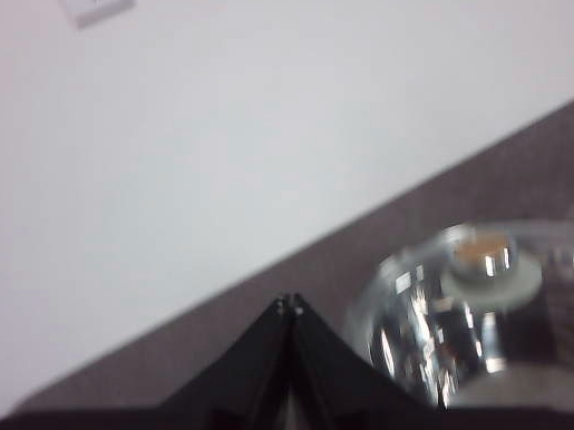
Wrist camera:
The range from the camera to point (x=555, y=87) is 98.0 centimeters.
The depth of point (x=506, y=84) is 94.0 centimeters.
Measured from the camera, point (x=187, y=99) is 76.7 centimeters away.
